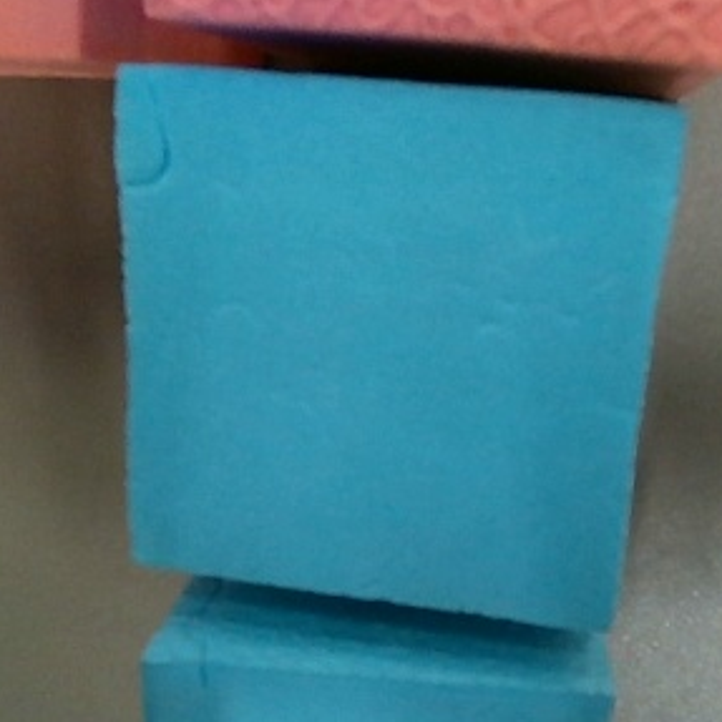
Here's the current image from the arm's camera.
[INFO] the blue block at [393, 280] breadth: 5.7 cm
